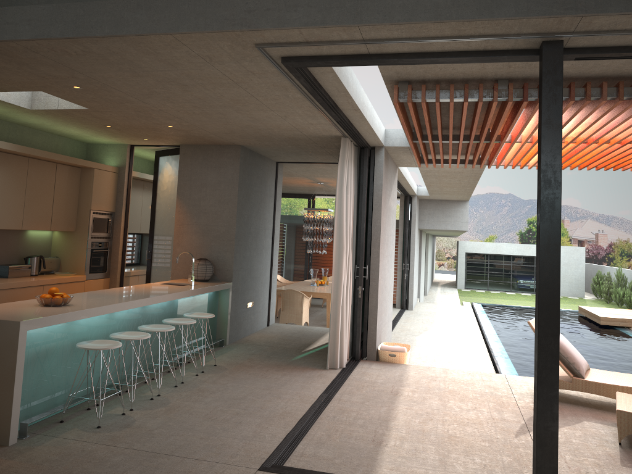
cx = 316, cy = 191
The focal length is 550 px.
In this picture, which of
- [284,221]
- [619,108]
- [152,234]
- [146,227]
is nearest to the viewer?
[619,108]

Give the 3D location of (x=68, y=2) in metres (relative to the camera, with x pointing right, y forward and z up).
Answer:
(-1.92, 4.22, 1.46)

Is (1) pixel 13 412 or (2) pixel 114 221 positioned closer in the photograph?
(1) pixel 13 412

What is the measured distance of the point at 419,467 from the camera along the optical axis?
403cm

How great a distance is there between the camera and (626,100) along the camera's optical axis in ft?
14.0

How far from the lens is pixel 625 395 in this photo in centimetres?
524

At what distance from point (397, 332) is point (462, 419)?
258 inches

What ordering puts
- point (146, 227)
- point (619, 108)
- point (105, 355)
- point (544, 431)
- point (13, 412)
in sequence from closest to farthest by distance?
point (544, 431) < point (13, 412) < point (619, 108) < point (105, 355) < point (146, 227)

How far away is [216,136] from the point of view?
7.59 m

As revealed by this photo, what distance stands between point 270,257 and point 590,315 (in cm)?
1033

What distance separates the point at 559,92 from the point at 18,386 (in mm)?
4321

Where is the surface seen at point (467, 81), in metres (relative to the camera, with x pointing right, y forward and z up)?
(1.23, 4.43, 0.89)

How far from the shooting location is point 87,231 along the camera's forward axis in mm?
8007

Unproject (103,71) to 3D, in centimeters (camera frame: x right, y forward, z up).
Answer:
(-182, 466, 102)

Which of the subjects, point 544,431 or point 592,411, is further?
point 592,411

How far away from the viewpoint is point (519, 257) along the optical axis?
31129mm

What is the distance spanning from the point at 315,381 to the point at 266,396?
0.82 metres

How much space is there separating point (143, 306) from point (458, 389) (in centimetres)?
367

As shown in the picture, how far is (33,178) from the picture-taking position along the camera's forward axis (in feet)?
23.6

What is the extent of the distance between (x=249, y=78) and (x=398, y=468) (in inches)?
129

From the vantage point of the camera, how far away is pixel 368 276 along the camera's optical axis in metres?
7.60

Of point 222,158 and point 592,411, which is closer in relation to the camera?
point 592,411

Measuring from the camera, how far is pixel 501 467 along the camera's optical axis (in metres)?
4.10
